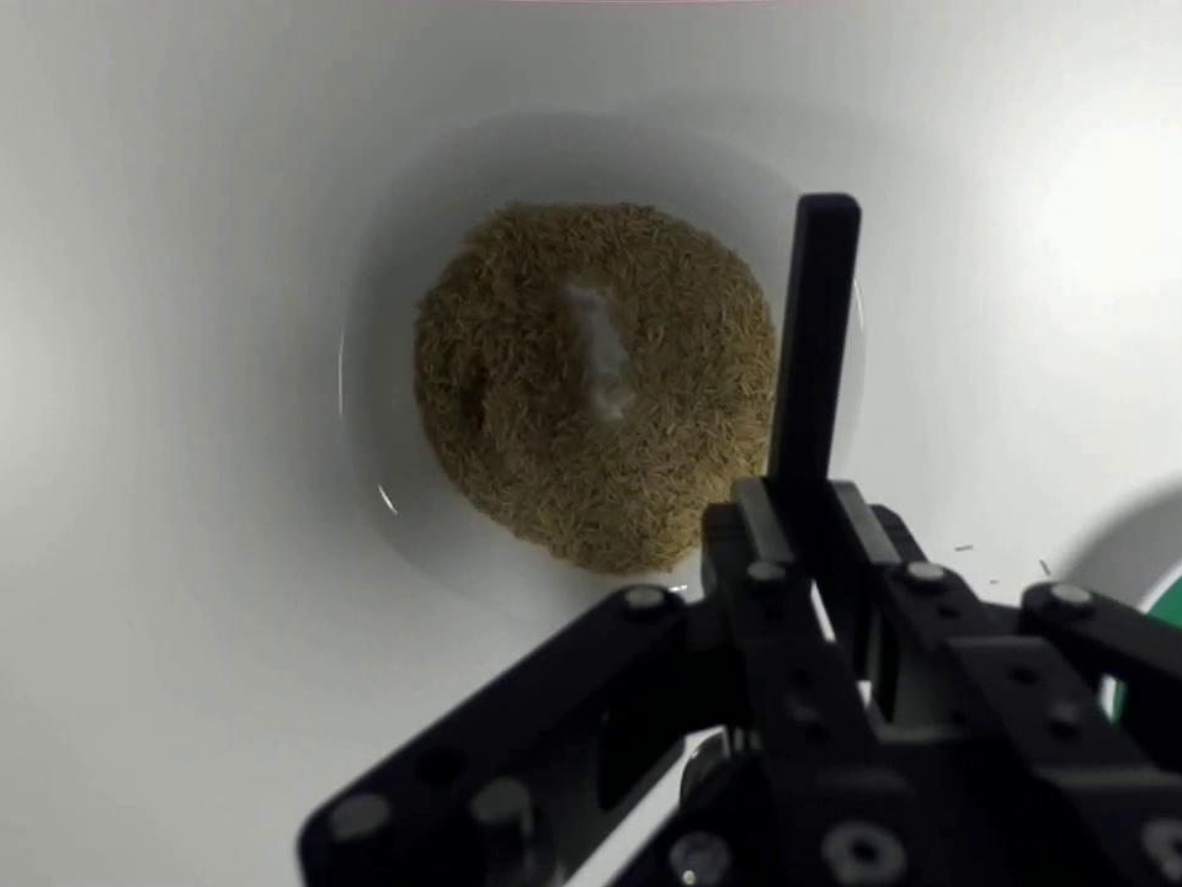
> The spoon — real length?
About 2 inches
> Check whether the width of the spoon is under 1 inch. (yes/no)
Yes
